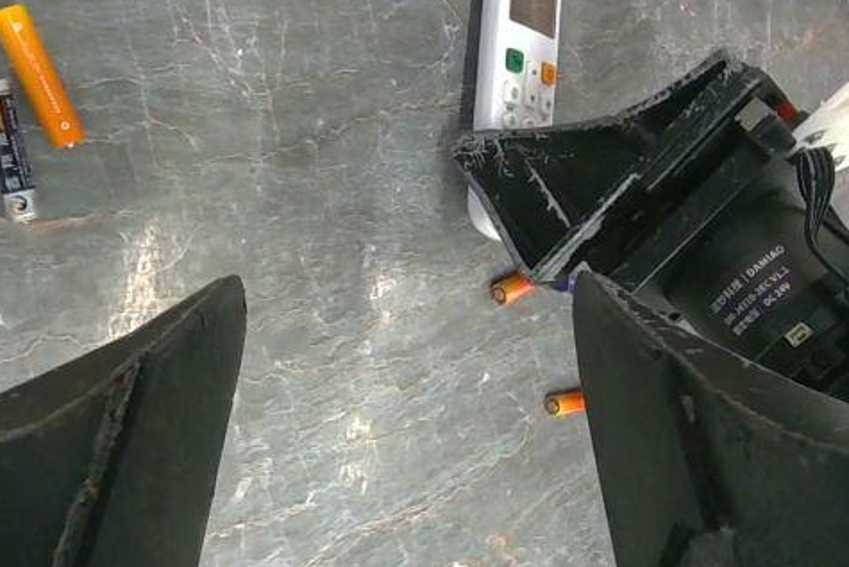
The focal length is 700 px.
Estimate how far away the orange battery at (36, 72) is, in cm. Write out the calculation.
True size: about 4.3 cm
Endpoints: (5, 7), (71, 144)
Size in pixels = sqrt((71 - 5)^2 + (144 - 7)^2) = 152 px
Depth = focal length * true size / size in pixels = 700 * 4.3 / 152 = 19.8 cm
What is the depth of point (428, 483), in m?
0.324
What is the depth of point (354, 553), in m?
0.301
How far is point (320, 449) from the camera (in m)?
0.287
